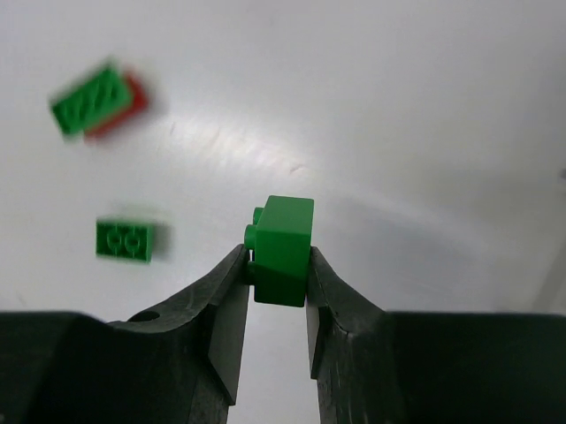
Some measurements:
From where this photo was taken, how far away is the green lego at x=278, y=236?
11.3 centimetres.
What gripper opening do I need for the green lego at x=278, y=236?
Probably around 2.3 centimetres.
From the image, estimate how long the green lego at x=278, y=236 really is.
I'd put the green lego at x=278, y=236 at 4.1 centimetres.
